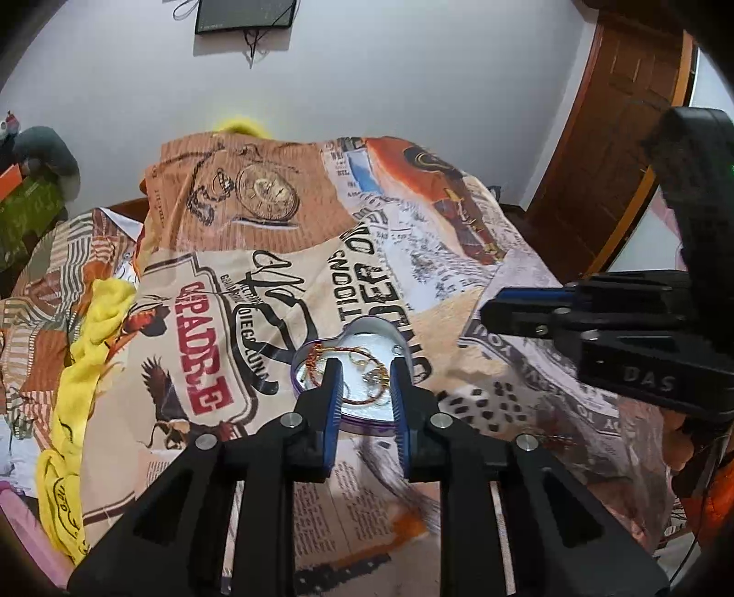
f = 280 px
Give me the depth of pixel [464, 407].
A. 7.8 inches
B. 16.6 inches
A

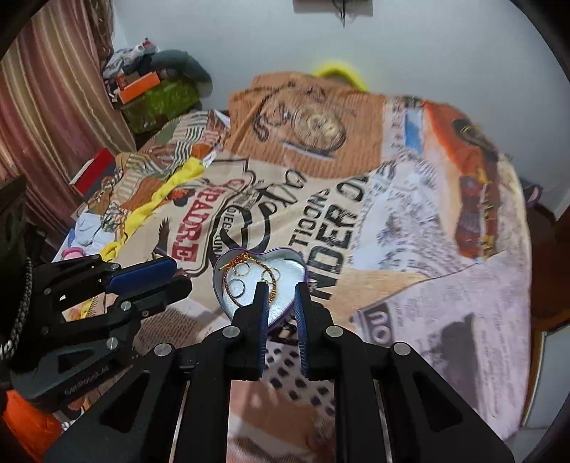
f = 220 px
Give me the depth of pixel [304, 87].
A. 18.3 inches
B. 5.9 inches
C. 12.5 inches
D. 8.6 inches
A

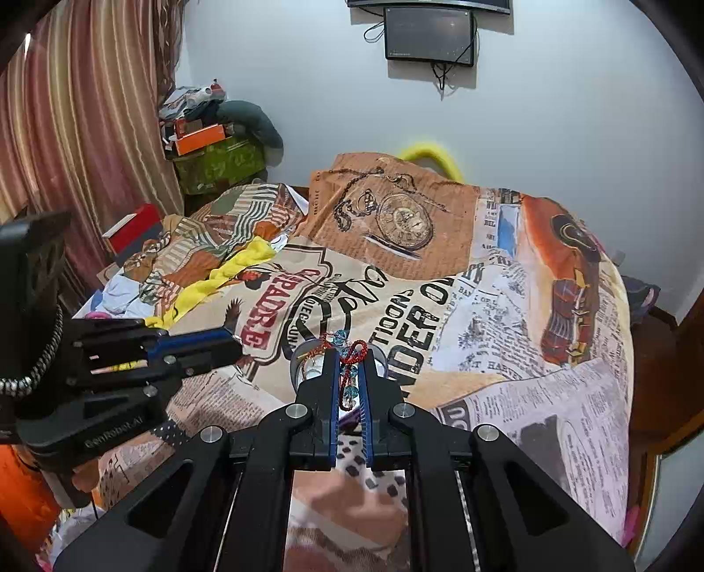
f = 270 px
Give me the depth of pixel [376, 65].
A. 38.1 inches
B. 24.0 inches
A

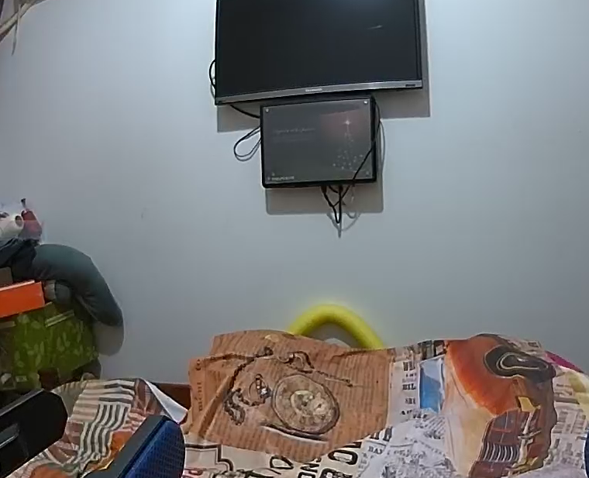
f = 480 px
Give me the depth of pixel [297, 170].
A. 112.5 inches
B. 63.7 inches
B

